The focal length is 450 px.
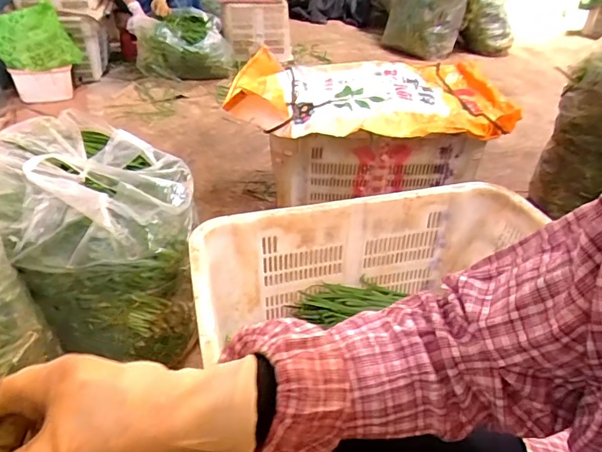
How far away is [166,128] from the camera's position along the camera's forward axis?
2.014m

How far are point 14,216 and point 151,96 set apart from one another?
1.574m

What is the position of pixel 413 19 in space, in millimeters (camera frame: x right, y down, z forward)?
(620, -1141, 2504)

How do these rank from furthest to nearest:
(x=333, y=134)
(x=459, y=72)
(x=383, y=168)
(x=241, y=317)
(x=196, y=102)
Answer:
1. (x=196, y=102)
2. (x=459, y=72)
3. (x=383, y=168)
4. (x=333, y=134)
5. (x=241, y=317)

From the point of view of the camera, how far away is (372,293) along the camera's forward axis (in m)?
1.010

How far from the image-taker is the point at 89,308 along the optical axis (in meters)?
0.896

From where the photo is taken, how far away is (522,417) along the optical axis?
12.78 inches

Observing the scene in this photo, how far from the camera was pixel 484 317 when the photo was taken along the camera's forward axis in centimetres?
31.6

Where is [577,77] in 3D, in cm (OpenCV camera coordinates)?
(79.2, -42.5, 129.8)

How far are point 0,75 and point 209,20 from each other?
41.42 inches

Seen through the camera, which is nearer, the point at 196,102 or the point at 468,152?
the point at 468,152

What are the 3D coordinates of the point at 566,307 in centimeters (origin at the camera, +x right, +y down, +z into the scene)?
(15.7, 4.8, 26.8)

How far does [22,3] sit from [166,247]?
77.84 inches

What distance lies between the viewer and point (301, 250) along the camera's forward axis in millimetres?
937

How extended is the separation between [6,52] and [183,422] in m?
2.329

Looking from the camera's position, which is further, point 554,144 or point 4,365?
point 554,144

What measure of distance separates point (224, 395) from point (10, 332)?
0.652m

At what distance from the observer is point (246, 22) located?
2.554 meters

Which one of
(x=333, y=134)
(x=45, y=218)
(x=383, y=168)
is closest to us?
(x=45, y=218)

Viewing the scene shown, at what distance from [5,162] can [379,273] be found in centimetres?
80.9

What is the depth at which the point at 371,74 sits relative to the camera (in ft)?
4.657

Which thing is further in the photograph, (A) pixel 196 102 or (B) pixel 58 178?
(A) pixel 196 102

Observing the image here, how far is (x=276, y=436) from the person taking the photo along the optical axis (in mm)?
289
